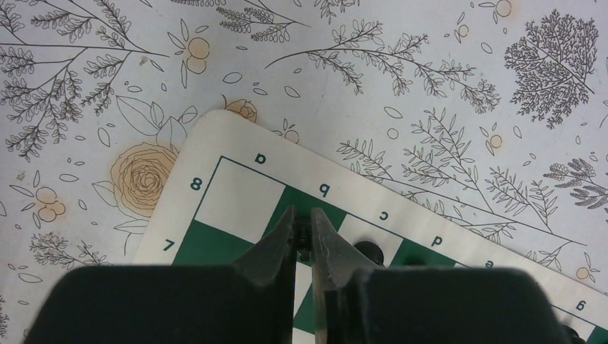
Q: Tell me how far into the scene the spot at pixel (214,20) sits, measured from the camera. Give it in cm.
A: 15.2 cm
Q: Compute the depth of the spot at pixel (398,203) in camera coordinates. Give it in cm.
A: 17.4 cm
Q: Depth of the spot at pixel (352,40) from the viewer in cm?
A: 16.1 cm
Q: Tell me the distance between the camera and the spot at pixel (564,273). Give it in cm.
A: 19.4 cm
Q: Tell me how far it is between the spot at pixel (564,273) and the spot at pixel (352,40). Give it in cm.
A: 19.5 cm
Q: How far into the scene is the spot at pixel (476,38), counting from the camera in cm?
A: 16.8 cm
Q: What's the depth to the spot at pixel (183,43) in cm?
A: 15.2 cm
